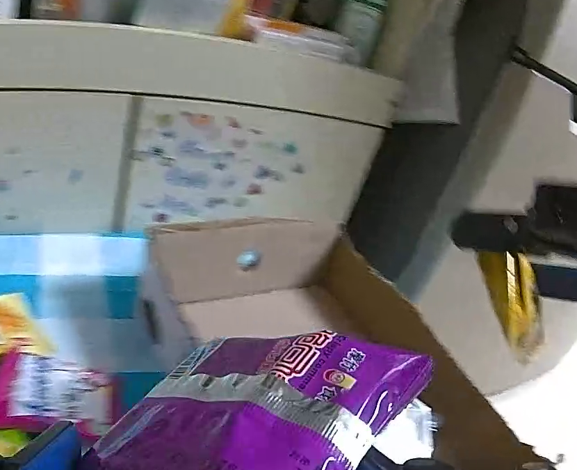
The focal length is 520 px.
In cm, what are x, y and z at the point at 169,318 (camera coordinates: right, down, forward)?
(-7.8, 5.5, 33.3)

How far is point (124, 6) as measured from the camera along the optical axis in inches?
15.34

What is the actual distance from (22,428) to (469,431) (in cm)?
31.1

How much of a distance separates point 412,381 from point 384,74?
17.32 inches

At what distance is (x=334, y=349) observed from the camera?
4.92 inches

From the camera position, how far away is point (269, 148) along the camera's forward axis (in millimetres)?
497

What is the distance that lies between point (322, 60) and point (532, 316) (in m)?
0.31

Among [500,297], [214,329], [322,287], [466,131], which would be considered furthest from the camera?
[466,131]

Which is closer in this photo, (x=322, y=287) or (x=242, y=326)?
(x=242, y=326)

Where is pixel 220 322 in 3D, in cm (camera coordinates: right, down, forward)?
(-5.4, 6.9, 40.6)

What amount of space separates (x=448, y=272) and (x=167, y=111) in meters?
0.35

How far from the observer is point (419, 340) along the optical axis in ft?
1.31

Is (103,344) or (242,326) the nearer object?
(103,344)

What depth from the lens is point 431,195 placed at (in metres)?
0.59

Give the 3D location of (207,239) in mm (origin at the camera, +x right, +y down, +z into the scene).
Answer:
(-61, 3, 391)

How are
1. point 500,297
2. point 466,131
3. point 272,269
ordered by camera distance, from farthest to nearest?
point 466,131 → point 272,269 → point 500,297

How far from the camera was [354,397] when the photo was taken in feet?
0.37

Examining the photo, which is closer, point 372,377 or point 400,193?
point 372,377

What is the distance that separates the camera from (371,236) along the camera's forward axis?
67.0 centimetres

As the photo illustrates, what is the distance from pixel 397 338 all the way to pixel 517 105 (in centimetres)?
25.6

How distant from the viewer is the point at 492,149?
494 millimetres

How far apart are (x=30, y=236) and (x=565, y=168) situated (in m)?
0.57

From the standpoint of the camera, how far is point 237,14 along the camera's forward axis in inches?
16.86
